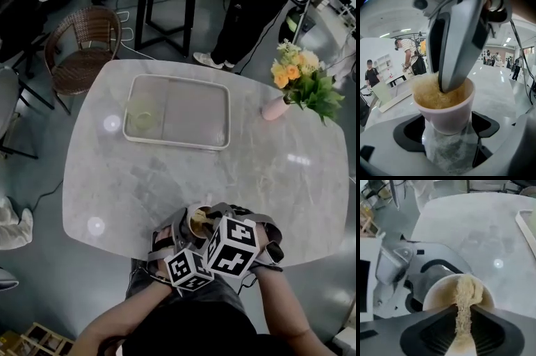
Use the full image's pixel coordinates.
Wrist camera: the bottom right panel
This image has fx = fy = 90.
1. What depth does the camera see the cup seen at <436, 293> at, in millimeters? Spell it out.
one hundred twenty-five millimetres
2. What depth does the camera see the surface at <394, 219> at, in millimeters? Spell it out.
one thousand five hundred seventy millimetres
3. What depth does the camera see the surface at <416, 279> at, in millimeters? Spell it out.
one hundred twenty-four millimetres
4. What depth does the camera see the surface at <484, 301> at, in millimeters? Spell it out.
one hundred twelve millimetres
